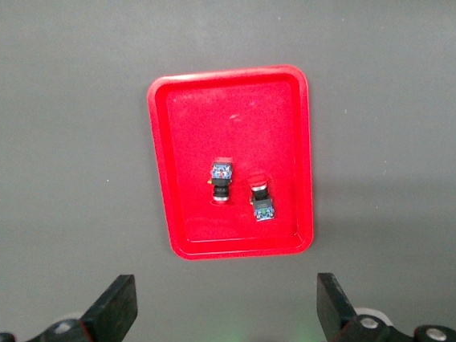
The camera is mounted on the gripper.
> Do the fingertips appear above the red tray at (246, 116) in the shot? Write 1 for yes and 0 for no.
0
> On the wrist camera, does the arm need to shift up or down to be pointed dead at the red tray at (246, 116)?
up
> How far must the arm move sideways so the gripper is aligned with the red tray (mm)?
right 7 mm
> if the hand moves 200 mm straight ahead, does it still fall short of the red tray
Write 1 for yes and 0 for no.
1
